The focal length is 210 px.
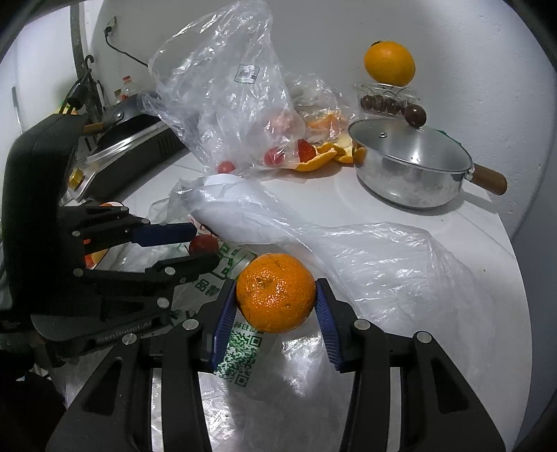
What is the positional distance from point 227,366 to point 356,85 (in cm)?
45.1

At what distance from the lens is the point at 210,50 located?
21.0 cm

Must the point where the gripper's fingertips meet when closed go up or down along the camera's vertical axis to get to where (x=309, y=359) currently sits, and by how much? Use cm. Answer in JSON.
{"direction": "down", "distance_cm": 5.0}

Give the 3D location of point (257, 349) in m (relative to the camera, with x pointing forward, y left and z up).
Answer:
(0.130, 0.012, -0.085)

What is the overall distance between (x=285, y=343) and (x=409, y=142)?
231 mm

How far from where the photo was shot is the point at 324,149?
0.283 m

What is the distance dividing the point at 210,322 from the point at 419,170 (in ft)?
0.695

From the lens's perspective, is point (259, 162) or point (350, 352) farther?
point (259, 162)

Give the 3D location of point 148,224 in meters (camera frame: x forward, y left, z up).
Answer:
(0.153, 0.103, 0.002)

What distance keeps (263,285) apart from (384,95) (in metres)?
0.387

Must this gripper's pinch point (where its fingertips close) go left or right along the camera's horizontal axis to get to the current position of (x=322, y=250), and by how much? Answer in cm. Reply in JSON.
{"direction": "right", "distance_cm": 3.9}

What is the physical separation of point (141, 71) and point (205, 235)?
2.762 ft

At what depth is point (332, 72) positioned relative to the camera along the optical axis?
1.270 ft

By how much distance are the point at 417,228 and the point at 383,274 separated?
0.077 metres

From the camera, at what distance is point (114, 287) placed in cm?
9.2

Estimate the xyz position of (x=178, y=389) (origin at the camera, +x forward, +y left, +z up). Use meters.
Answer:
(0.043, 0.028, -0.047)

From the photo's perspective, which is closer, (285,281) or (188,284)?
(285,281)

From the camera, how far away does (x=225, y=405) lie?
0.330ft

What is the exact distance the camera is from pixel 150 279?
0.356 feet

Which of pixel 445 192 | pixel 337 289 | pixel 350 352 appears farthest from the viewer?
pixel 445 192

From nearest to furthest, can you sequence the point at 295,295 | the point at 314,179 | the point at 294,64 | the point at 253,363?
the point at 295,295 < the point at 253,363 < the point at 314,179 < the point at 294,64

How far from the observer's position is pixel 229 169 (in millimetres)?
284

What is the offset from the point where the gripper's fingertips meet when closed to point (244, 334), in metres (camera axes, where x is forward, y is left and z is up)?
(0.011, 0.023, -0.041)

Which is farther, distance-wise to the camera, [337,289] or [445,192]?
[445,192]

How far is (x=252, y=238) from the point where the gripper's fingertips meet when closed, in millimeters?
37

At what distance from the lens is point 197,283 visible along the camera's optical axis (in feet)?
0.584

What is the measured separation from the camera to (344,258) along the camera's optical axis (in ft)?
0.560
